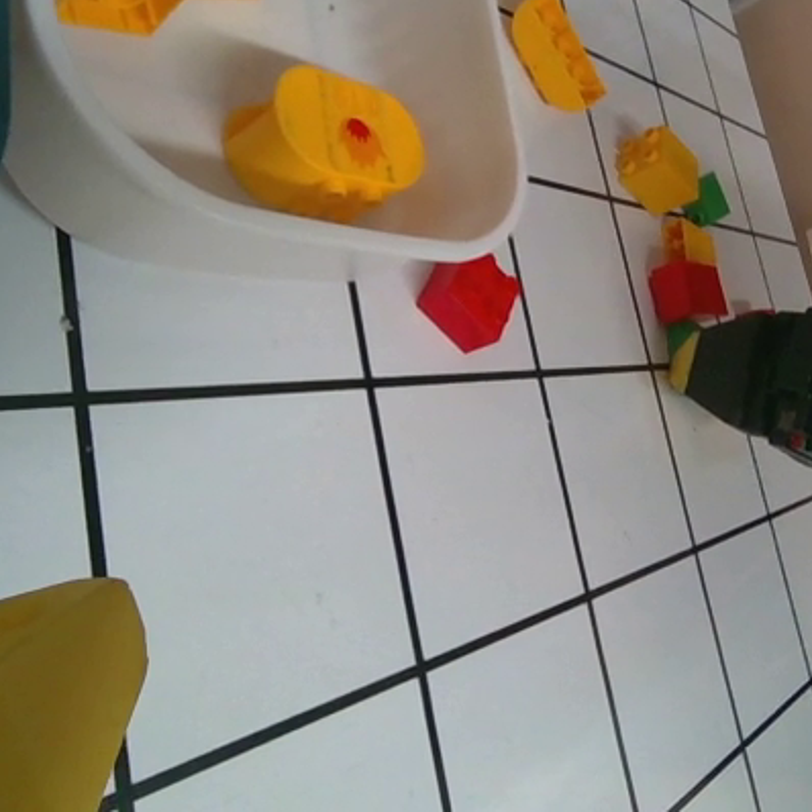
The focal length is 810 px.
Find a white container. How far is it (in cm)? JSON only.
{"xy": [382, 1], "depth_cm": 32.8}
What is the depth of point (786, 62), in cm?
76.2
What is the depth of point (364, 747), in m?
0.249
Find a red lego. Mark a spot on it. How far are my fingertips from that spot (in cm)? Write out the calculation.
Where the fingertips would meet: pixel (538, 620), depth ≈ 9.4 cm
Red lego: pixel (470, 296), depth ≈ 31.9 cm
Forward = object depth - fingertip depth = 31.9 - 9.4 = 22.5 cm
Right of the fingertips ≈ -2.4 cm
Down from the fingertips ≈ -4.6 cm
Distance = sqrt(forward^2 + right^2 + down^2) = sqrt(22.5^2 + (-2.4)^2 + (-4.6)^2) = 23.1 cm
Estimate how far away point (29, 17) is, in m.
0.165
